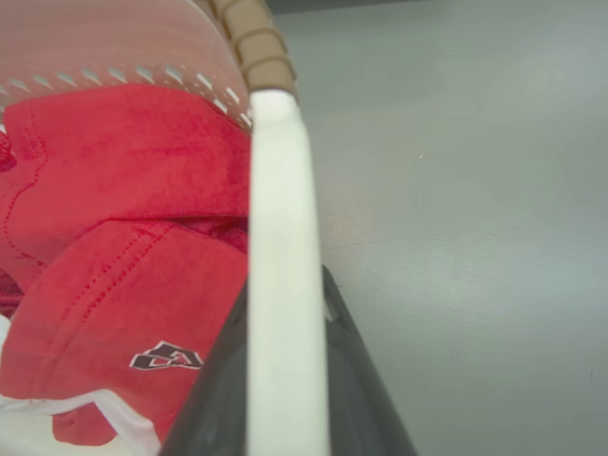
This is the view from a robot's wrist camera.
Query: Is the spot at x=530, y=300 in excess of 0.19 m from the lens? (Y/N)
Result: Y
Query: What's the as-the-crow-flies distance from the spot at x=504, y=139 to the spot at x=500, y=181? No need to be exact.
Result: 3 cm
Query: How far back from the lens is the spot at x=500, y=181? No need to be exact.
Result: 26 cm
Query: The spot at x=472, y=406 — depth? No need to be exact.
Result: 25 cm
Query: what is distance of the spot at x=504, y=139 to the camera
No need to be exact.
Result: 27 cm
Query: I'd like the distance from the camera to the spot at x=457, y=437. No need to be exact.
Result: 25 cm
